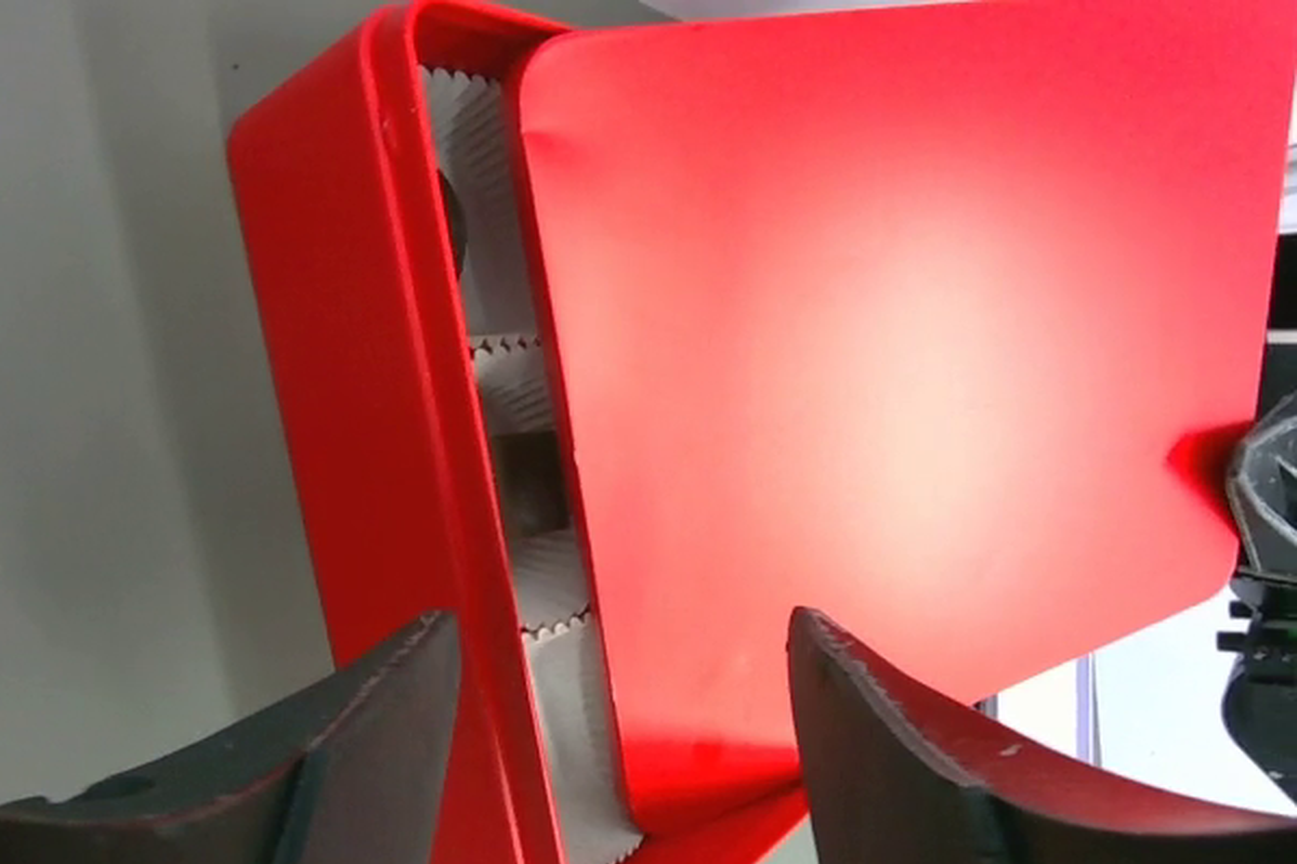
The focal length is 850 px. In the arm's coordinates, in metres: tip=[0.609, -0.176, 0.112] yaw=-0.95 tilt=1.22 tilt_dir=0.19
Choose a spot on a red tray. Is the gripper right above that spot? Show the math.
Red tray: pixel (730, 182)
Where the gripper would land: (533, 631)
Offset right in the image: about 0.035 m
Offset up in the image: about 0.099 m
Image right, in the arm's axes = (cos(yaw), sin(yaw)) = (cos(-0.95), sin(-0.95)) = (0.582, -0.813)
Image up, in the arm's axes = (-sin(yaw), cos(yaw)) = (0.813, 0.582)
Move = offset right * image right + offset up * image up = 0.035 * (0.582, -0.813) + 0.099 * (0.813, 0.582) = (0.101, 0.029) m
New position = tip + move = (0.609, -0.176) + (0.101, 0.029) = (0.710, -0.147) m
Length of the move = sqrt(0.101^2 + 0.029^2) = 0.105 m
Lined up (within 0.02 m)? 0.105 >= 0.02, so no
